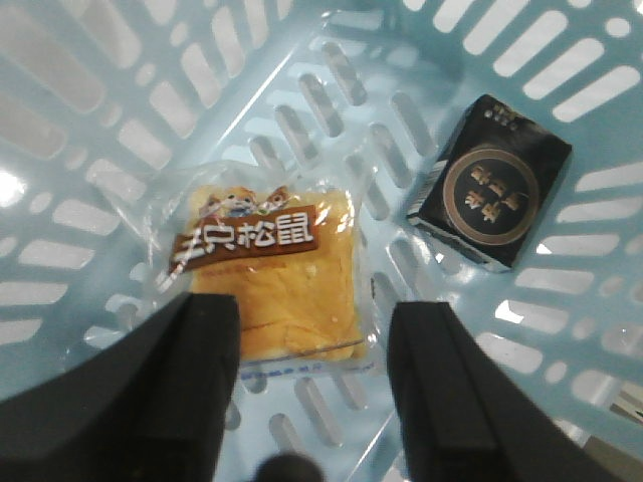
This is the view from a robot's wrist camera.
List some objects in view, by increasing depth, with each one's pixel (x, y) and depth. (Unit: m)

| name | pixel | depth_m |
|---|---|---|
| light blue plastic basket | [88, 87] | 0.157 |
| small black box | [482, 197] | 0.244 |

